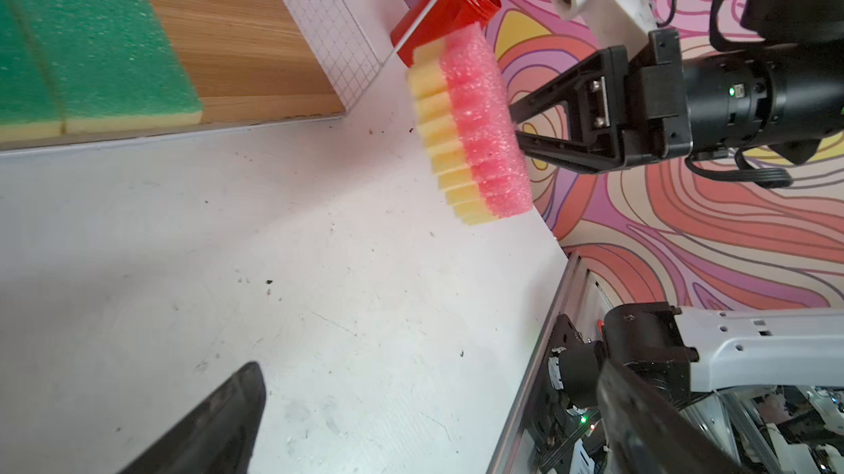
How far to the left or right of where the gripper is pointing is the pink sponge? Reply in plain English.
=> Best guess: 1.9 cm right.
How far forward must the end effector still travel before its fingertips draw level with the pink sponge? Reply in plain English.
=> Around 10.6 cm forward.
